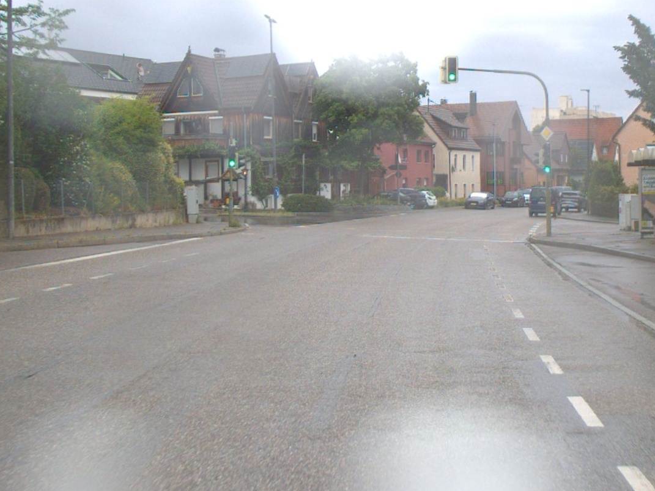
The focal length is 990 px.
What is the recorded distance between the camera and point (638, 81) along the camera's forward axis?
80.5 feet

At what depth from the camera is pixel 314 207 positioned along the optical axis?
62.4 metres

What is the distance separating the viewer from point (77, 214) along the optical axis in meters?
30.7

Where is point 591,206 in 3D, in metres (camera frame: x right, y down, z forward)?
(17.60, -2.48, 64.82)

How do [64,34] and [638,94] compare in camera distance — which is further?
[64,34]

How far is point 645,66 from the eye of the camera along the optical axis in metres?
24.1

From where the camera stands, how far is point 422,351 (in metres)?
9.99

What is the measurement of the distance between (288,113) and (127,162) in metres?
31.7

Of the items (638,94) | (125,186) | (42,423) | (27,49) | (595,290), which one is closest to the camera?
(42,423)

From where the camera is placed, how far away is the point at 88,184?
103 feet

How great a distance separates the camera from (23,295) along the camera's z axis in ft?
46.3

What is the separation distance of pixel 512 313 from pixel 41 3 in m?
17.7

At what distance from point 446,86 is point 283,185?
28.9 metres

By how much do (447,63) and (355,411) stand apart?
31.5 meters

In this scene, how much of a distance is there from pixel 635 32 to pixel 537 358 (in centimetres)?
1689

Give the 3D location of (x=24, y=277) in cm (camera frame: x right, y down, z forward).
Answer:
(-501, 49, 1697)

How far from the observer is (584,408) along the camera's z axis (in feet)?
24.1

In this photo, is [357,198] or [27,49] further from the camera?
[357,198]

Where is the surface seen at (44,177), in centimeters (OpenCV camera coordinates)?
(-864, -203, 3117)

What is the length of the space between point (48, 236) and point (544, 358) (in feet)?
69.0

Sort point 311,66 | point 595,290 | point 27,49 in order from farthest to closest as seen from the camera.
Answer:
point 311,66 → point 27,49 → point 595,290

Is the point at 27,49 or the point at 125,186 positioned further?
the point at 125,186

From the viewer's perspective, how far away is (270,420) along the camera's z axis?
6976 mm
